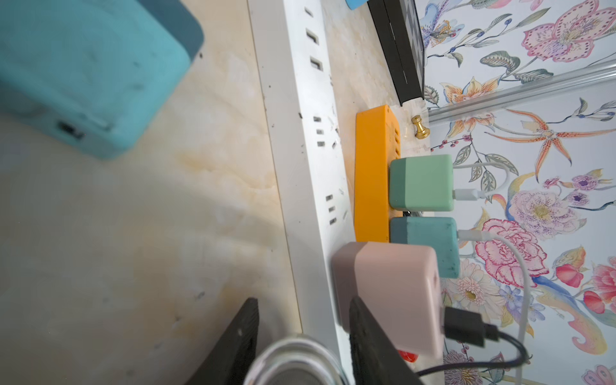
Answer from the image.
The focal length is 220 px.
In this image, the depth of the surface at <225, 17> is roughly 106 millimeters.
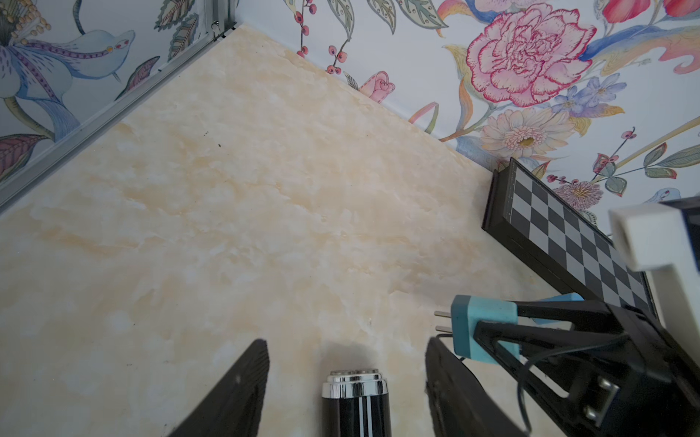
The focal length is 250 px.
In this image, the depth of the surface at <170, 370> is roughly 184 millimeters.
